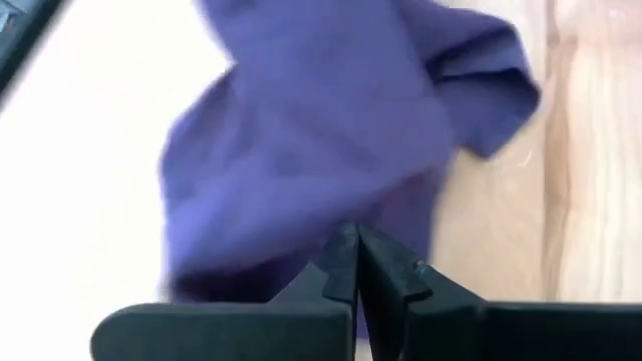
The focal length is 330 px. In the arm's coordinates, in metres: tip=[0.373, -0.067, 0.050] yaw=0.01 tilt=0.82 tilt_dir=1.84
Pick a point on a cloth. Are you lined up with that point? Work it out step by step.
Cloth: at (371, 83)
Going straight down, the gripper lands at: (378, 273)
Error right in the image ≈ 0.010 m (as if seen from straight overhead; perspective puts the point's pixel left of the landing spot)
Error up in the image ≈ 0.071 m
Image right, in the arm's axes = (cos(yaw), sin(yaw)) = (cos(0.01), sin(0.01)) = (1.000, 0.010)
Image up, in the arm's axes = (-sin(yaw), cos(yaw)) = (-0.010, 1.000)
Move = error right · image right + error up · image up = 0.010 · (1.000, 0.010) + 0.071 · (-0.010, 1.000) = (0.009, 0.071) m
Goal = tip + move = (0.373, -0.067) + (0.009, 0.071) = (0.382, 0.004) m
Length of the move = √(0.009² + 0.071²) = 0.072 m
Lined up (within 0.02 m)? 0.072 ≥ 0.02, so no
